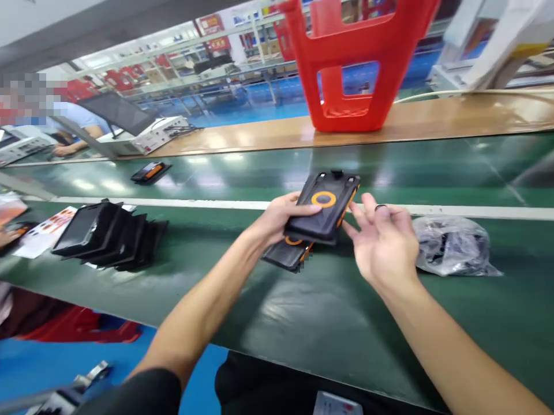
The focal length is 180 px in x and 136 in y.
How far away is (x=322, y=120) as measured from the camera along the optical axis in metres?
0.762

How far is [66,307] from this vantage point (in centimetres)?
76.1

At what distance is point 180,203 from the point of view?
2.176 feet

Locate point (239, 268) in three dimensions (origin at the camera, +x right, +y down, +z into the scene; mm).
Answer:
(-60, 131, 292)

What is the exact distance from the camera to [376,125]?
0.706 meters

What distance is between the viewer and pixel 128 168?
1306 millimetres

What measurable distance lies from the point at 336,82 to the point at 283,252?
3.400 feet

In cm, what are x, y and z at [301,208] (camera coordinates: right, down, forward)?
(4.0, 0.3, 29.2)

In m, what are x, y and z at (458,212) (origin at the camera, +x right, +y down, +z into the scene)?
(0.417, 0.017, 0.411)

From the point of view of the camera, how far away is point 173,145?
118.3 centimetres

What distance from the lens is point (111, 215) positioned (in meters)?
0.466

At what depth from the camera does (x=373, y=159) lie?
0.810 m

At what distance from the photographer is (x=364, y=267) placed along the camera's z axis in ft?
0.823
